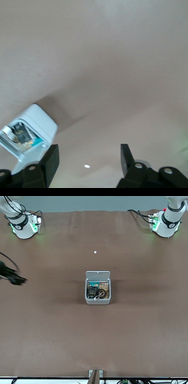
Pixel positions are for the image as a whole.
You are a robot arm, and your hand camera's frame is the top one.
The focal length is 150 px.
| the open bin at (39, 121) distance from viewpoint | 0.546 m |
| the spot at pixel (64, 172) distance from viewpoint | 0.767 m |
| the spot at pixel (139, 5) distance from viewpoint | 0.442 m |
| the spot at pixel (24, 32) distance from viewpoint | 0.496 m |
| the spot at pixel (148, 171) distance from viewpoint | 0.109 m |
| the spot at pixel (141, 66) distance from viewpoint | 0.518 m |
